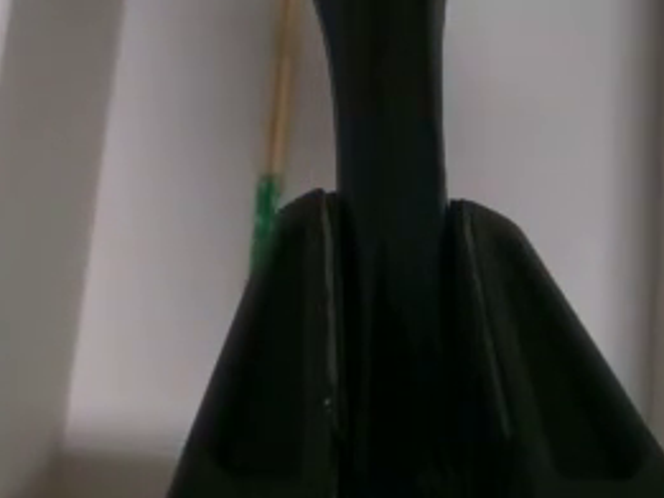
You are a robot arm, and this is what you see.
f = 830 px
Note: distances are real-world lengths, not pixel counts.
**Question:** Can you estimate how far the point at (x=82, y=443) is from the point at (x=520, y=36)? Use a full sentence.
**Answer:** The segment joining the point at (x=520, y=36) and the point at (x=82, y=443) has a length of 350 millimeters.

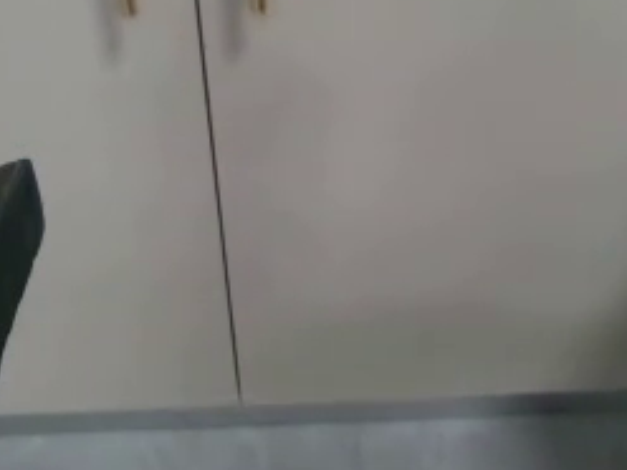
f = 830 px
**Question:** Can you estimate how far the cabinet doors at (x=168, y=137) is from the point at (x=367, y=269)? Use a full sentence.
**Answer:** The segment joining the point at (x=367, y=269) and the cabinet doors at (x=168, y=137) has a length of 227 millimeters.

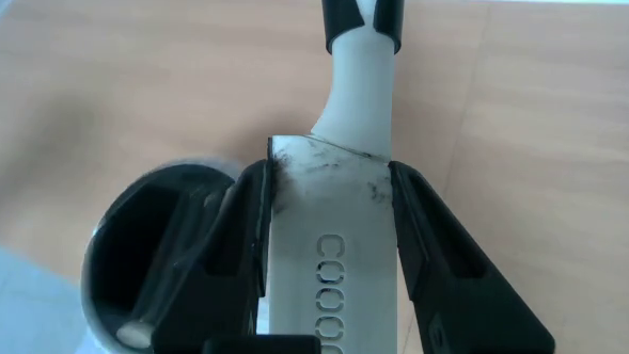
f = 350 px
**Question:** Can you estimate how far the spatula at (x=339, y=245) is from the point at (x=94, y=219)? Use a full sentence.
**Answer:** The segment joining the point at (x=94, y=219) and the spatula at (x=339, y=245) has a length of 552 millimeters.

